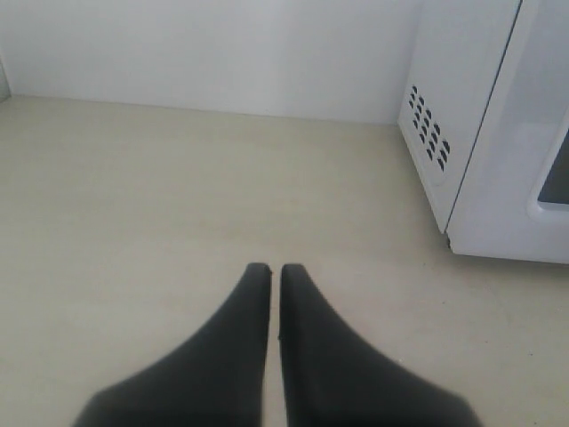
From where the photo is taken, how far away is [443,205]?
433 millimetres

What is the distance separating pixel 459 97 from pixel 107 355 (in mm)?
366

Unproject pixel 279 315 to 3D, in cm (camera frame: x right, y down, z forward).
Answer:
(-0.1, 2.8, 10.0)

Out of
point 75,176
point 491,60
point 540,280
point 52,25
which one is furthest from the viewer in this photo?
point 52,25

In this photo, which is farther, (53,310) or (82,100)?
(82,100)

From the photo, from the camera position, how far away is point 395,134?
65.3cm

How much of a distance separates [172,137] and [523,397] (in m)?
0.489

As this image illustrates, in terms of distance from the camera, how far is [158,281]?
0.380m

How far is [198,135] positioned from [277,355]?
538 mm

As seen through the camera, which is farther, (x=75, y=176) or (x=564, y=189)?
(x=75, y=176)

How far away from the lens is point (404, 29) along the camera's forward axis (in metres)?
0.586

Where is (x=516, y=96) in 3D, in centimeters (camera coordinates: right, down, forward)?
(16.1, -6.7, 30.6)

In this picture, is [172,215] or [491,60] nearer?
[491,60]

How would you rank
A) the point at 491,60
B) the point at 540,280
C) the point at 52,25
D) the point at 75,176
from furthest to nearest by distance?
the point at 52,25
the point at 75,176
the point at 540,280
the point at 491,60

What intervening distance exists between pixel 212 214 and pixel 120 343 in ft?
0.559

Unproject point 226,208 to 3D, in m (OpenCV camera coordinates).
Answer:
(-0.061, 0.016, 0.475)

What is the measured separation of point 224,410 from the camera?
5.1cm

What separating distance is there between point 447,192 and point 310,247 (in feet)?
0.467

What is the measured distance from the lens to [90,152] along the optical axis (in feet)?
1.834

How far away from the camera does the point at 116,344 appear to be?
1.065ft

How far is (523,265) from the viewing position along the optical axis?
0.421 m

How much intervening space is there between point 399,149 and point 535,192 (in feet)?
0.892

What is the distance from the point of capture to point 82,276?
380 millimetres
